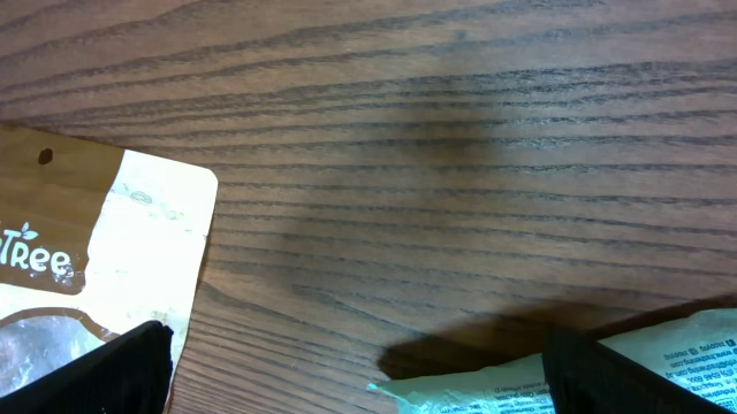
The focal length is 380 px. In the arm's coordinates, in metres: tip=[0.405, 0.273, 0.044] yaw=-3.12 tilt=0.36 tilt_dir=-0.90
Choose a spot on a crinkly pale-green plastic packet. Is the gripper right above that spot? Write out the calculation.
Crinkly pale-green plastic packet: pixel (684, 349)
Where the gripper would land: (393, 278)
Error right in the picture ≈ 0.086 m
Error up in the picture ≈ -0.005 m
Picture right, in the arm's axes = (cos(yaw), sin(yaw)) = (cos(-3.12), sin(-3.12)) = (-1.000, -0.022)
Picture up, in the arm's axes = (-sin(yaw), cos(yaw)) = (0.022, -1.000)
Move = error right · picture right + error up · picture up = 0.086 · (-1.000, -0.022) + (-0.005) · (0.022, -1.000) = (-0.086, 0.003) m
Target = tip + move = (0.405, 0.273) + (-0.086, 0.003) = (0.319, 0.276) m
Distance to move = √((-0.086)² + 0.003²) = 0.086 m
Lined up (within 0.02 m)? 0.086 ≥ 0.02, so no
